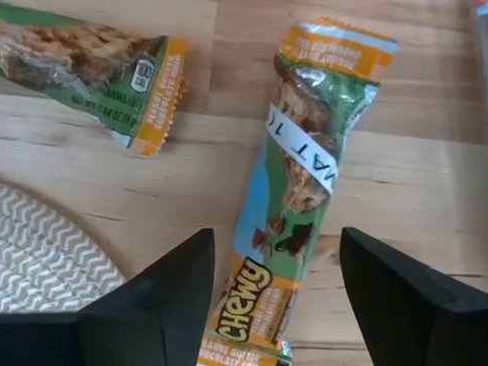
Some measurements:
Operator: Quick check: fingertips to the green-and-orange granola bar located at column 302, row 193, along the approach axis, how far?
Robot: 1.2 centimetres
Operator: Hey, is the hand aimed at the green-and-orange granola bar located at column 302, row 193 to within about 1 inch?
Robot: yes
